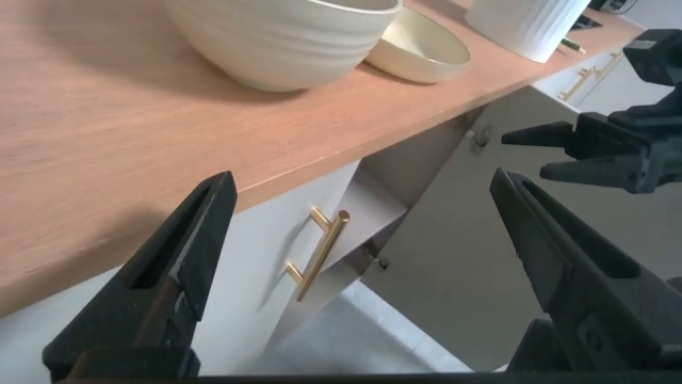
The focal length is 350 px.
what is distance of the bowl at (x=283, y=38) to the camera Answer: 18.5 cm
Length of the straight line joining the bowl at (x=283, y=38) and the surface at (x=449, y=283)? Answer: 68.9 cm
How far off is the surface at (x=642, y=224) from the surface at (x=474, y=143)? Answer: 28.1 cm
please estimate depth for the surface at (x=642, y=224) Answer: 53.1 cm
Of the surface at (x=614, y=137) and the surface at (x=232, y=152), which one is farther from the camera? Answer: the surface at (x=614, y=137)
How far into the scene is the surface at (x=474, y=143), counting from the camera? Answer: 59.8 cm
